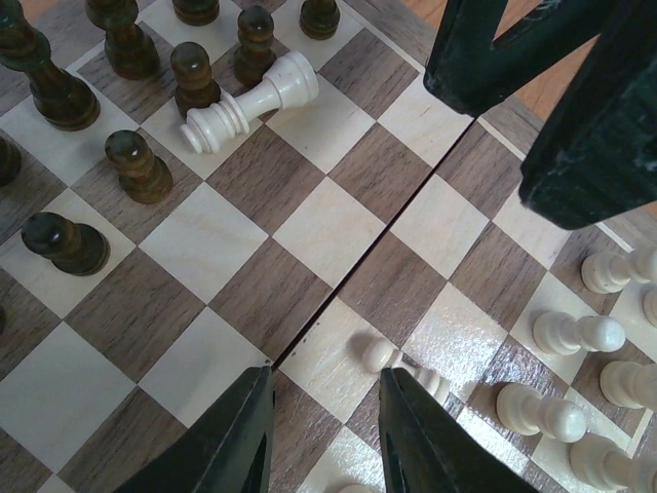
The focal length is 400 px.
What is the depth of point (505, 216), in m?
0.155
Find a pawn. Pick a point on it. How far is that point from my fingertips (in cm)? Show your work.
Where the fingertips would meet: at (327, 393), depth ≈ 9.5 cm
Pawn: at (76, 249), depth ≈ 11.0 cm
Ahead = object depth - fingertip depth = 11.0 - 9.5 = 1.5 cm
Right of the fingertips ≈ -6.9 cm
Down from the fingertips ≈ -3.4 cm
Distance = √(ahead² + right² + down²) = √(1.5² + (-6.9)² + (-3.4)²) = 7.8 cm
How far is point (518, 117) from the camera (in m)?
0.166
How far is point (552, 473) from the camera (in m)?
0.137
